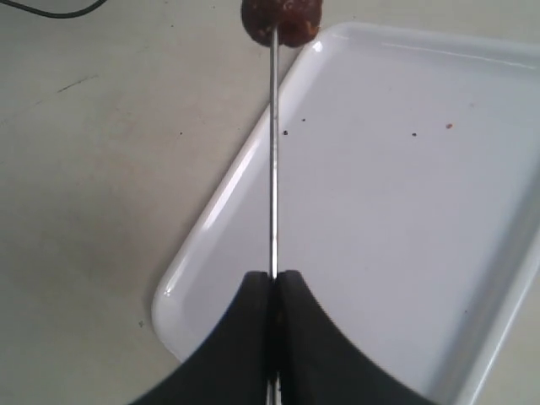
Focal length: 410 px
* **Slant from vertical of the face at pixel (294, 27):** 13 deg
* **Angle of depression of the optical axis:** 55 deg
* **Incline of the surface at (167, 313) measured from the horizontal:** 21 deg
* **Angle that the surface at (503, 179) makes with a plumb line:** 90 deg
